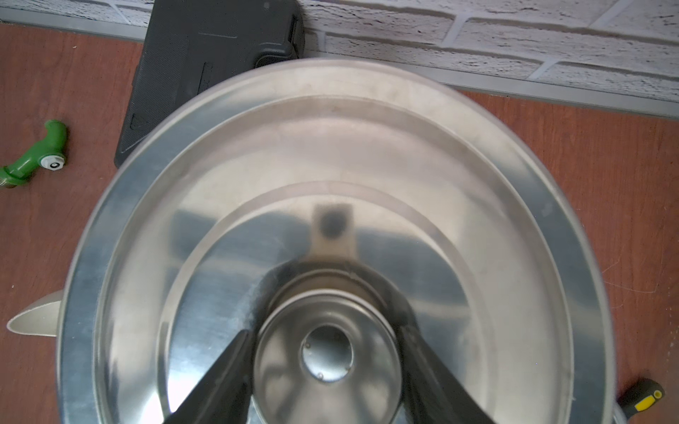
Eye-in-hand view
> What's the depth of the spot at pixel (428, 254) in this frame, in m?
approx. 0.117 meters
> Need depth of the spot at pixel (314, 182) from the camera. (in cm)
approx. 11.4 centimeters
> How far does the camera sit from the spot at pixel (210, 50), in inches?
approx. 11.0 inches
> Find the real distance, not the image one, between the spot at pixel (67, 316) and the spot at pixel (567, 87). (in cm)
approx. 56.9 centimeters
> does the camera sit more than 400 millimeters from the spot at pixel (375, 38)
nope
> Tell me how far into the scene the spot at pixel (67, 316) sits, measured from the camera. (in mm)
approx. 119 millimeters
